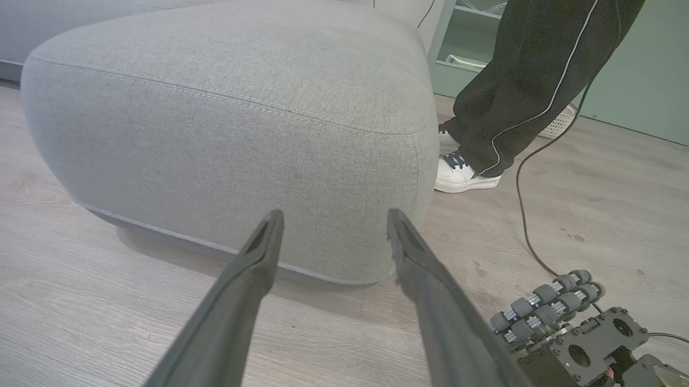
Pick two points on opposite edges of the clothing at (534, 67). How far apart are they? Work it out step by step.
Real size ≈ 21.6 cm
Edge pixels: (496, 40), (575, 97)
Size in the image = √((575 - 496)² + (97 - 40)²) = 97 px
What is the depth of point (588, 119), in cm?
160.2
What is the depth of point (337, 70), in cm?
30.0
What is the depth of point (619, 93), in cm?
144.9
